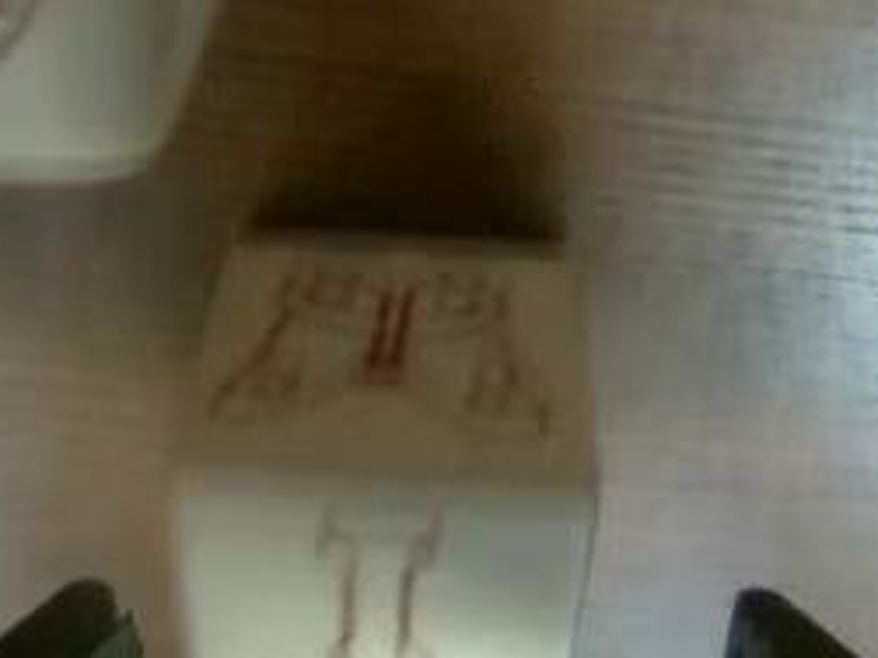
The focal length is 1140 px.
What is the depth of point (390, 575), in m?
0.085
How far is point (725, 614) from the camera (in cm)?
13.2
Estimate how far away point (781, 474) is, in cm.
11.8
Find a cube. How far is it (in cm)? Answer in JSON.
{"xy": [383, 505], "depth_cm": 8.1}
